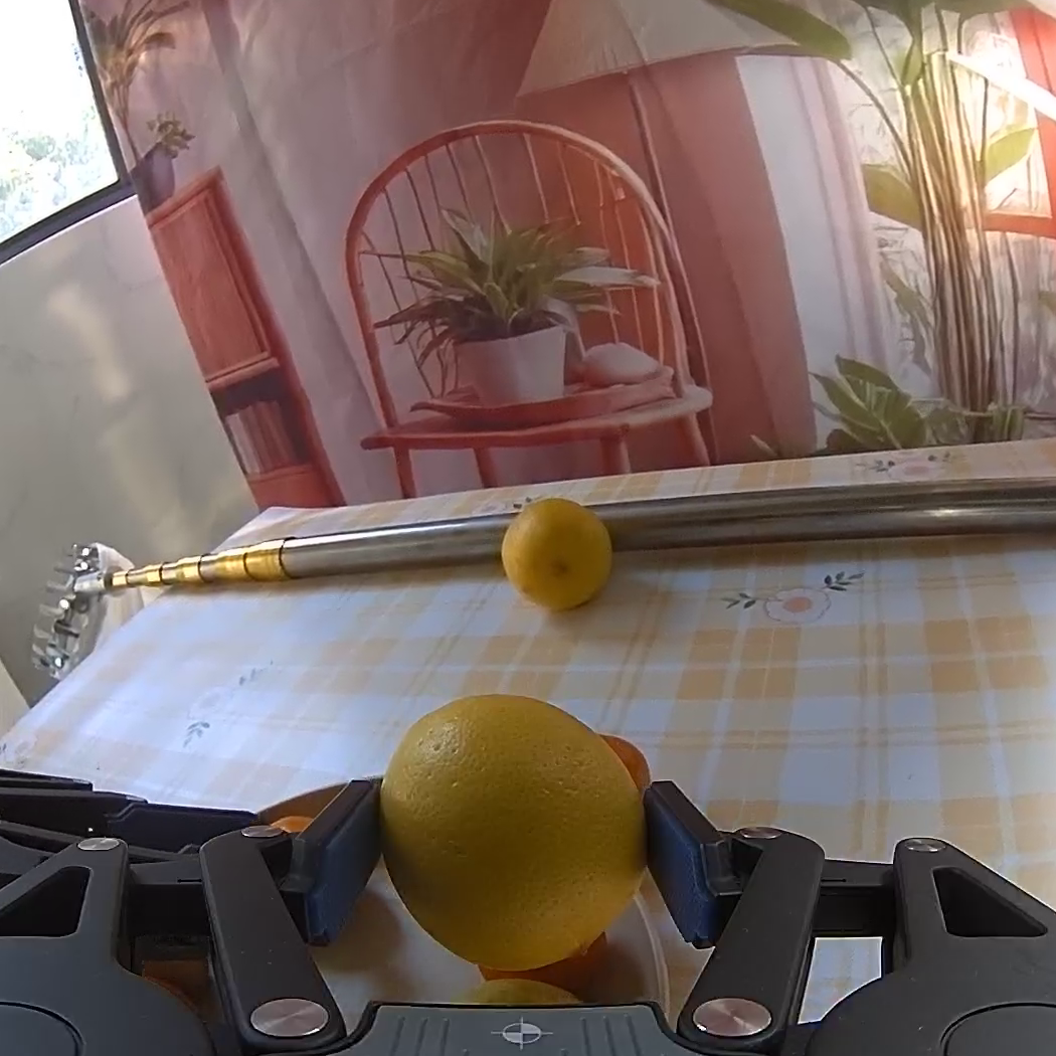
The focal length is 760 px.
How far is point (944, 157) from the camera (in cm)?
50.2
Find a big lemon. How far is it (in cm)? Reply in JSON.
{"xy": [513, 830], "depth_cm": 11.4}
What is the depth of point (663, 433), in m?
0.81
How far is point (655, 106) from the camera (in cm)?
59.5
